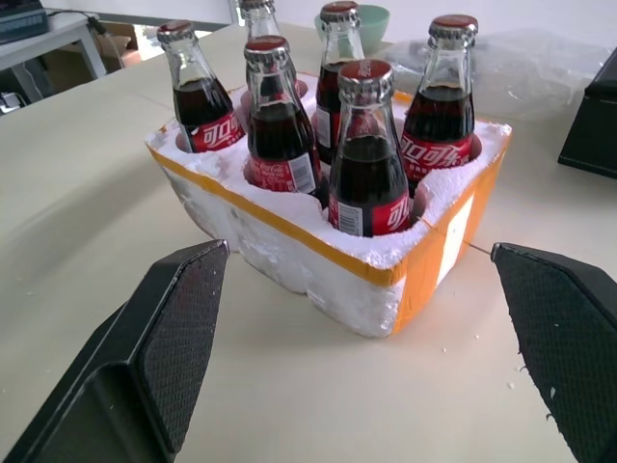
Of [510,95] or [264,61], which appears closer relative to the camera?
[264,61]

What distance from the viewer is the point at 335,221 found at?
0.744ft

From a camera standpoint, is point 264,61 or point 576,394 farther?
point 264,61

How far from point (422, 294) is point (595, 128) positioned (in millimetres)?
242

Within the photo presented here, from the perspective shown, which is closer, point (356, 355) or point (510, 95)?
point (356, 355)

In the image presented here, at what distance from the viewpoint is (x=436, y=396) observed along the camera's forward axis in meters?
0.244

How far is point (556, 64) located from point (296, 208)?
422 mm

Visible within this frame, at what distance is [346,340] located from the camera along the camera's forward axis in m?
0.280

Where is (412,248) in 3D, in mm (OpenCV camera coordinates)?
(58, 10, 204)

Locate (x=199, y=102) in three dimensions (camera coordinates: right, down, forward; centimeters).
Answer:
(-8.1, -9.7, 28.7)

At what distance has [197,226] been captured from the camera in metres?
0.383

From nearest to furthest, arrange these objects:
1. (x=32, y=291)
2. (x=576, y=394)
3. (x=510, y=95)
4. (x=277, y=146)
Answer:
(x=576, y=394)
(x=277, y=146)
(x=32, y=291)
(x=510, y=95)

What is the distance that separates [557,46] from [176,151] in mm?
498

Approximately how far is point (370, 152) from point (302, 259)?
0.092 meters

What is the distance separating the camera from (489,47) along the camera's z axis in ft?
1.627

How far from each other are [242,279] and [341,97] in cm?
19.2

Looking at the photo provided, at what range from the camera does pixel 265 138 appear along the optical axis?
24.4 cm

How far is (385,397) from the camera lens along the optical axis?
0.813 feet

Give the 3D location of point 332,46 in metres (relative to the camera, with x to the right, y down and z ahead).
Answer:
(0.019, -0.131, 0.268)

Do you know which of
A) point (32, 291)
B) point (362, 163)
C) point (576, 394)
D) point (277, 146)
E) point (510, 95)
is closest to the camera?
point (576, 394)

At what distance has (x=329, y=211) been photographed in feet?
0.772

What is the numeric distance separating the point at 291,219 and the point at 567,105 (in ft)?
1.288

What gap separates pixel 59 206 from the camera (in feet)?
1.415
